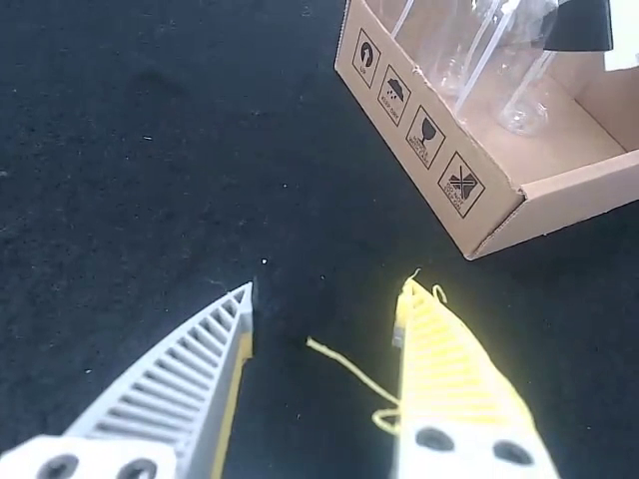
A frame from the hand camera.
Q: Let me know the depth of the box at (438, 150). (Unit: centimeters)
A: Approx. 21.1 centimeters
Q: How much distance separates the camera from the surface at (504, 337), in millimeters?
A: Approx. 199 millimeters
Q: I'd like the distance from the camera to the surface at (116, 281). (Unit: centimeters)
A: Approx. 19.3 centimeters
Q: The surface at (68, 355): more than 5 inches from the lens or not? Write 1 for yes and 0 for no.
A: 1
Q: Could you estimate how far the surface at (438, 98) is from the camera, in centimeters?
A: Approx. 20.2 centimeters
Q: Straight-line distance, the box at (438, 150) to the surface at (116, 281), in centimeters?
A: Approx. 15.5 centimeters
